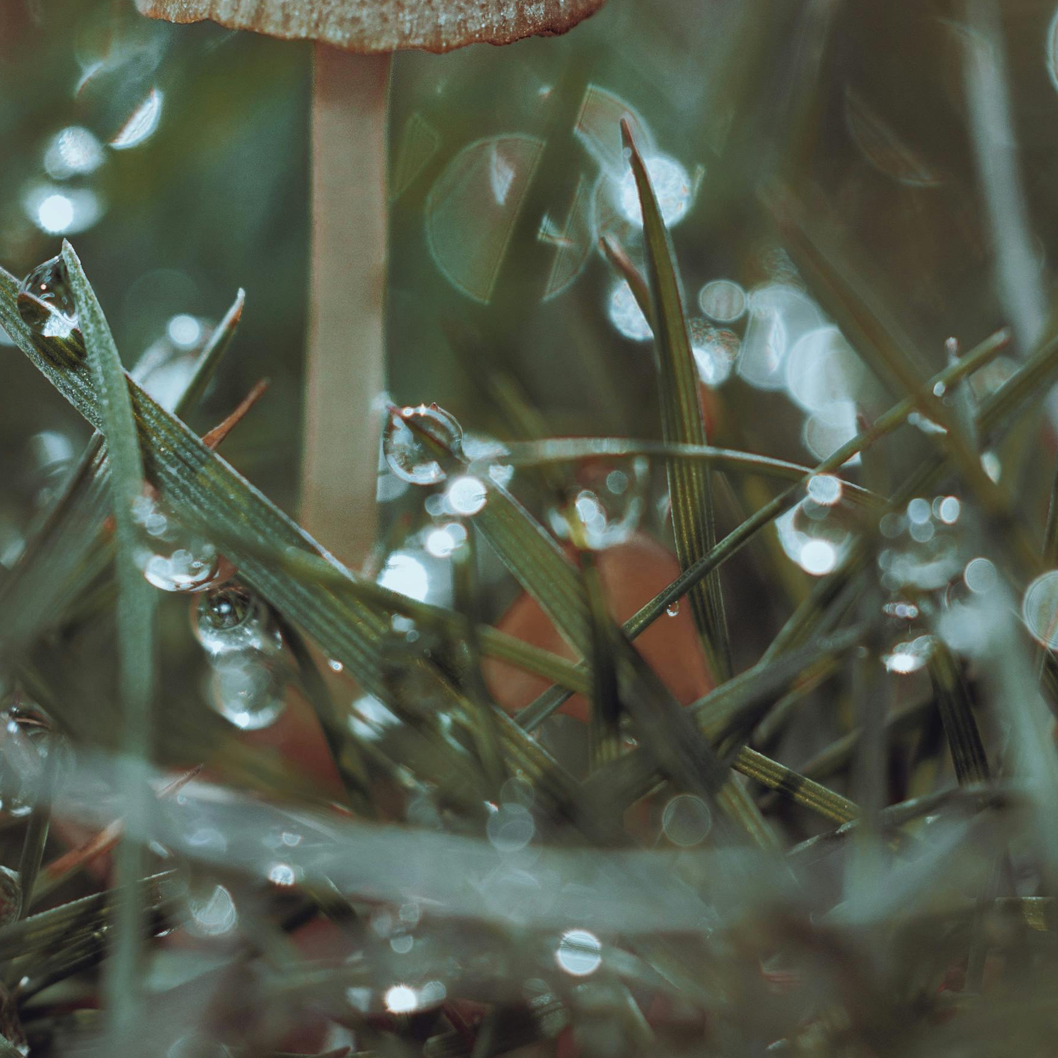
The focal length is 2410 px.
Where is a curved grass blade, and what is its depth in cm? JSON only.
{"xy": [129, 633], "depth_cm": 8.5}
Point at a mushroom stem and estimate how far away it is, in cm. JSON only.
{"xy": [346, 297], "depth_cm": 10.6}
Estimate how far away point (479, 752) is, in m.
0.092
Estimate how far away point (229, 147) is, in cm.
13.3
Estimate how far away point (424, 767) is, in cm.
9.3
